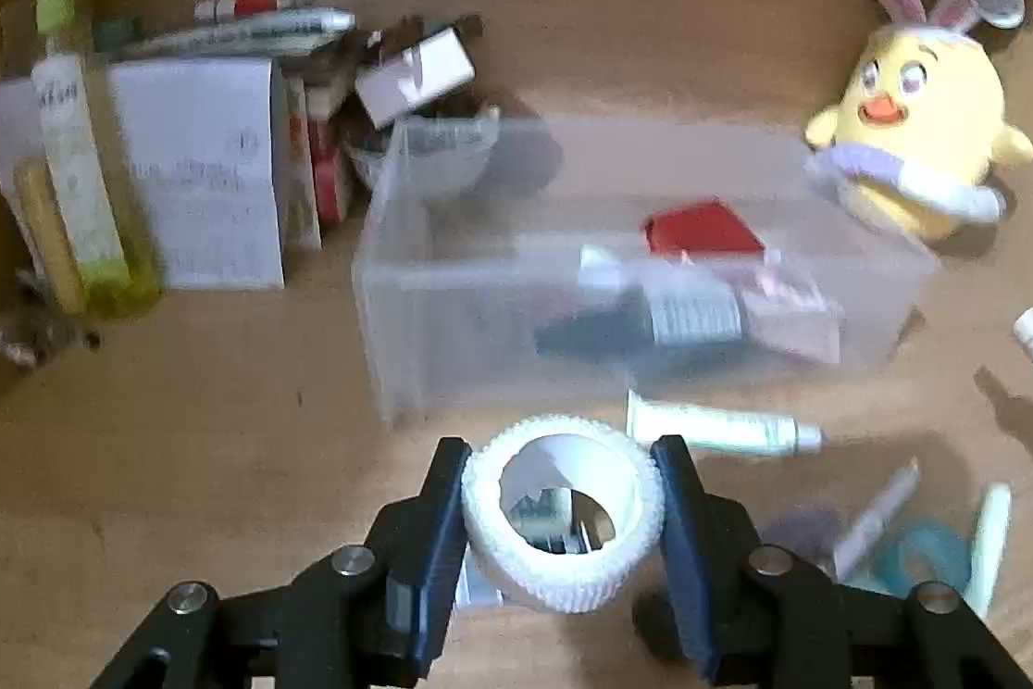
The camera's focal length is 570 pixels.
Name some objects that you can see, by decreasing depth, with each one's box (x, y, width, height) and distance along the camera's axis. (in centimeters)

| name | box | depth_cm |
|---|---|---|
| clear plastic bin | [354, 115, 583, 305] | 34.0 |
| red object | [642, 199, 122, 58] | 33.3 |
| small white box | [355, 29, 121, 100] | 32.9 |
| red object | [307, 119, 45, 108] | 32.6 |
| white tube | [626, 391, 197, 66] | 22.7 |
| teal tape roll | [874, 521, 98, 76] | 17.5 |
| white tube | [964, 483, 48, 137] | 17.4 |

